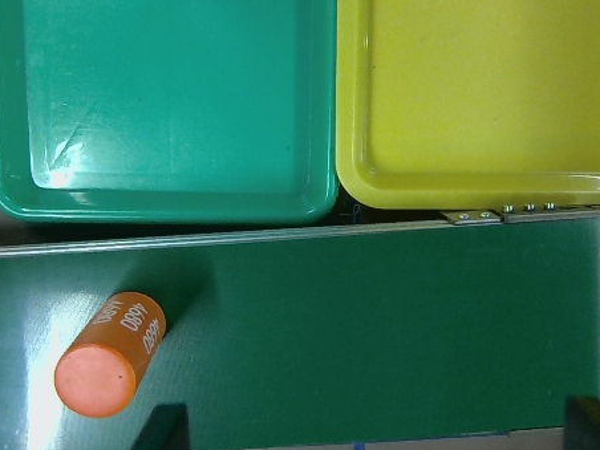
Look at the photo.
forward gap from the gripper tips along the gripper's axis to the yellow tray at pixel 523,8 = 32.3 cm
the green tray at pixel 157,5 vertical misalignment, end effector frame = 16.0 cm up
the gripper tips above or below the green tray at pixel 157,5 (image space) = below
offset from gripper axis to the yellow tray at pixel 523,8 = 13.5 cm to the right / 16.0 cm up
